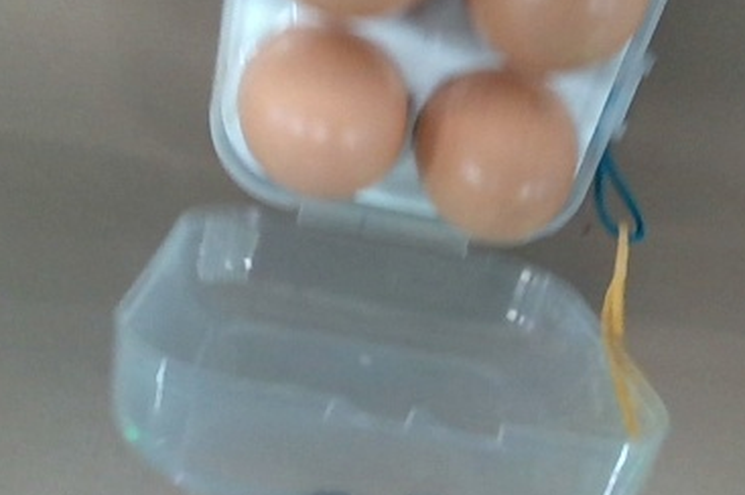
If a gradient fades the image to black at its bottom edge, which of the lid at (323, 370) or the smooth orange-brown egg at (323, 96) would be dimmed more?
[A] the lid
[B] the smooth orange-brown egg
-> A
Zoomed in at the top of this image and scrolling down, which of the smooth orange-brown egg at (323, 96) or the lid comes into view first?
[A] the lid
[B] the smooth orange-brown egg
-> B
